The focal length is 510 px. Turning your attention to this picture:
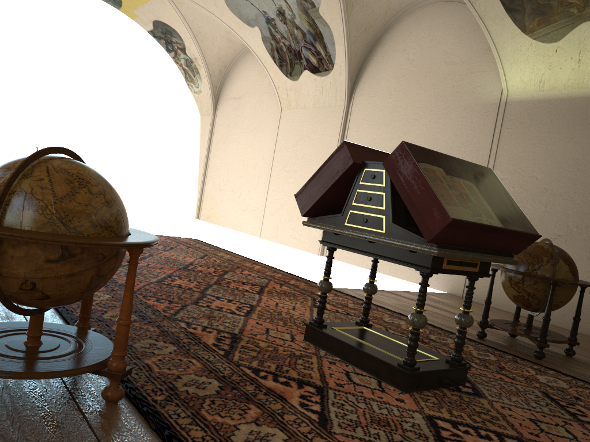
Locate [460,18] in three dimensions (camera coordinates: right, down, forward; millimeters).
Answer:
(3656, -4711, 11314)

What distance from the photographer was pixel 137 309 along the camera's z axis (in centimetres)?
512

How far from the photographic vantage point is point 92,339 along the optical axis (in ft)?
11.0

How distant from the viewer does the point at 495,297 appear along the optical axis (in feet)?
32.4

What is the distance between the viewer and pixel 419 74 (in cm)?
1208

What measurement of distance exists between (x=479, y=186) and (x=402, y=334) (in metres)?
2.41

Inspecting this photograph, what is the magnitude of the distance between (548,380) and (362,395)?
2476mm

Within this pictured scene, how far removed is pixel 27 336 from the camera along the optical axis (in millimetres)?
3069

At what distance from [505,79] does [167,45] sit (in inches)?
550

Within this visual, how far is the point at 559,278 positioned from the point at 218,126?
15.8m

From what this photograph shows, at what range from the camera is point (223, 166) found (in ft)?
63.0

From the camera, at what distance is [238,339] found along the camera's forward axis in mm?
4673

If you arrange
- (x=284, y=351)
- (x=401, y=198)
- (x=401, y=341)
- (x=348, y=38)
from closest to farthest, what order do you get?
1. (x=401, y=198)
2. (x=284, y=351)
3. (x=401, y=341)
4. (x=348, y=38)

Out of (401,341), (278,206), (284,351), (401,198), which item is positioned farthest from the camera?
(278,206)

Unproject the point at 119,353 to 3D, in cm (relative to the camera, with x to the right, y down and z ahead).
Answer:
(-102, 71, 298)

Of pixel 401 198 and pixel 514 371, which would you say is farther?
pixel 514 371

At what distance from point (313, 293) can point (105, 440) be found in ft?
17.5

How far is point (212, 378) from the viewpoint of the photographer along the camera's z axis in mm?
3612

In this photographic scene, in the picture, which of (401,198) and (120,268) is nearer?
(401,198)

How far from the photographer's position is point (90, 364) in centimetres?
293

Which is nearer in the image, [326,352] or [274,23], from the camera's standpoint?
[326,352]

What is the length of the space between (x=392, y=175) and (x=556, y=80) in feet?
22.9

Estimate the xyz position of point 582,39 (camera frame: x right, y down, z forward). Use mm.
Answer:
(4919, -3288, 8749)
